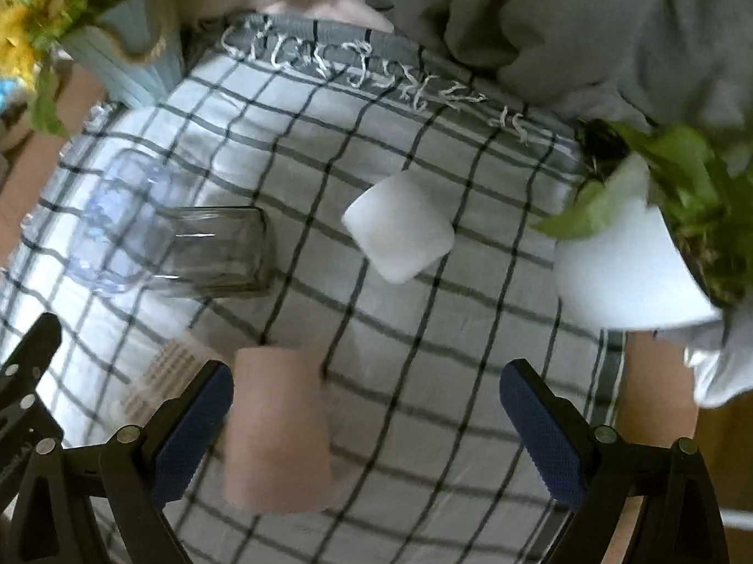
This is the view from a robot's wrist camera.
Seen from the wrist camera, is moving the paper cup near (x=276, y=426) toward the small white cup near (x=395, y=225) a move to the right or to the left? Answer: right
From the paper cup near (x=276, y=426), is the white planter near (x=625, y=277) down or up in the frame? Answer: up
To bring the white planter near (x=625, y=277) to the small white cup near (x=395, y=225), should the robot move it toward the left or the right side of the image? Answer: left
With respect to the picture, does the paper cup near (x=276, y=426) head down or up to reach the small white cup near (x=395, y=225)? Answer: up
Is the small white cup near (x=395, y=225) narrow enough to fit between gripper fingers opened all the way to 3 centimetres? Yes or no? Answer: no
